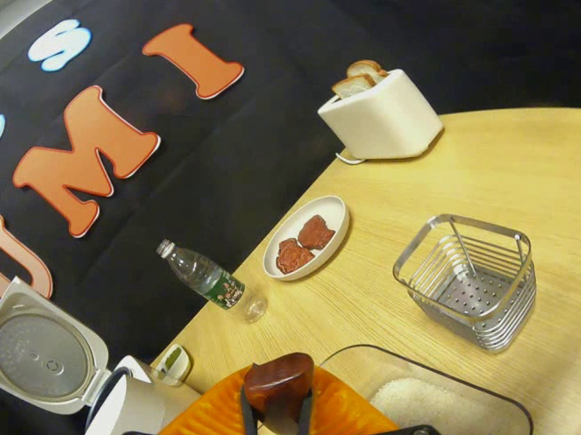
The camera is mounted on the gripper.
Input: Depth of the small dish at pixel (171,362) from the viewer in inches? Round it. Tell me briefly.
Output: It's about 21 inches away.
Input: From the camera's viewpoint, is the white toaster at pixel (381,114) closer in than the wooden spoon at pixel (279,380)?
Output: No.
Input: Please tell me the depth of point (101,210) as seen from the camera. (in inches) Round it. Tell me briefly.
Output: Point (101,210) sits about 24 inches away.
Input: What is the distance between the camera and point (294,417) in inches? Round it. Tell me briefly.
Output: Looks like 3 inches.
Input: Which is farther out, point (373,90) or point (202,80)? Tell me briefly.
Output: Point (202,80) is deeper.
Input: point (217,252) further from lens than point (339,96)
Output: Yes.
